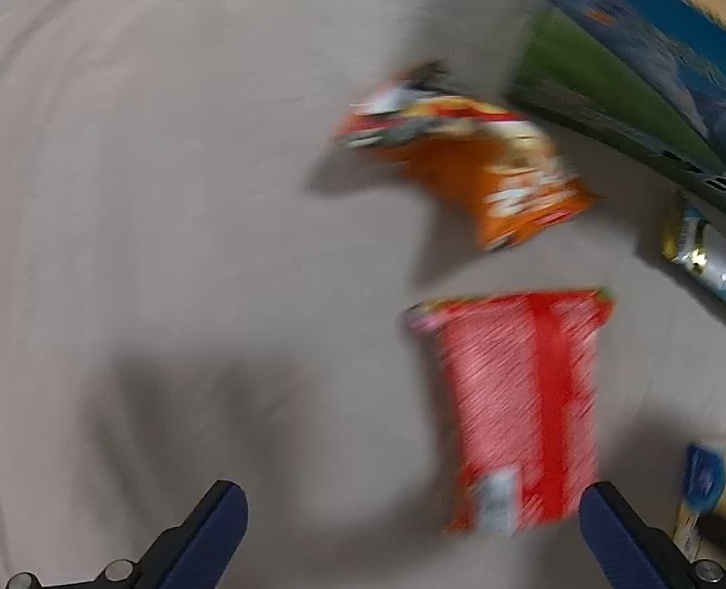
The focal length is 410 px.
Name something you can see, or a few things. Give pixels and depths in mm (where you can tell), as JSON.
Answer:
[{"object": "grey cloth", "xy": [107, 178], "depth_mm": 127}, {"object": "red snack pack", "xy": [522, 405], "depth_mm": 106}, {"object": "orange packet", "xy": [495, 171]}, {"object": "open cardboard box", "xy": [709, 78], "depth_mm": 75}]

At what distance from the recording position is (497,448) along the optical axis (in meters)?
0.105

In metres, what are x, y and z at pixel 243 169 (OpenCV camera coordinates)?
(-0.038, -0.040, 0.123)

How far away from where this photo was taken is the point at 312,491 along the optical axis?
0.367 feet

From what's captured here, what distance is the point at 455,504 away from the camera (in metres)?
0.108

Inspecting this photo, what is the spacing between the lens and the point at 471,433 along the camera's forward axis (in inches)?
4.16

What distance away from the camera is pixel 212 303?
11.9cm

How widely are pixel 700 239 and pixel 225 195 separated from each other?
16.1 cm

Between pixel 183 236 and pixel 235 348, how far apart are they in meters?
0.040

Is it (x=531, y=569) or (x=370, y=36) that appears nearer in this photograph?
(x=531, y=569)

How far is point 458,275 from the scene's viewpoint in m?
0.115

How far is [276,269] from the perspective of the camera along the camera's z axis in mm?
119

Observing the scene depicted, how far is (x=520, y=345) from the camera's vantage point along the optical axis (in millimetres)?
108

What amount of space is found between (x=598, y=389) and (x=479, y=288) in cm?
5.0

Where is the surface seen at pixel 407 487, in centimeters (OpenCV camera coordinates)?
(1.2, 5.6, 11.0)
